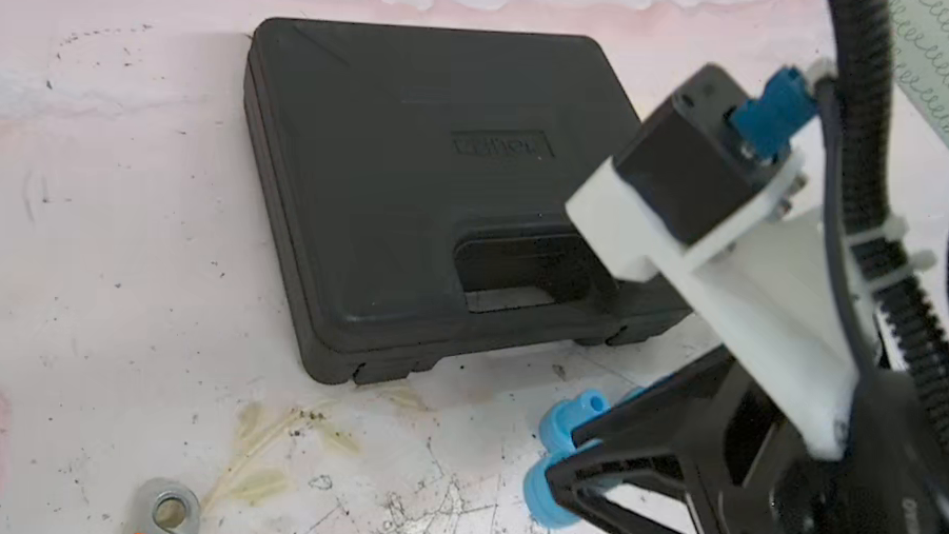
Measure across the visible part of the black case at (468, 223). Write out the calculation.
True span ≈ 18.2 cm
Edges: (438, 29), (488, 349)
Span in the image = √((488 − 438)² + (349 − 29)²) = 324 px
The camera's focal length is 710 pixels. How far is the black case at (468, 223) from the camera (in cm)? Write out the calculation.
Depth = focal length × true span ÷ span in the image = 710 × 18.2 ÷ 324 = 39.9 cm
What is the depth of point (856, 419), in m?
0.177
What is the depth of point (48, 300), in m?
0.336
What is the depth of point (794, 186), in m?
0.171
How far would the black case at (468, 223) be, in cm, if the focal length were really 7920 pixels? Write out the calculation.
Depth = focal length × true span ÷ span in the image = 7920 × 18.2 ÷ 324 = 444.9 cm
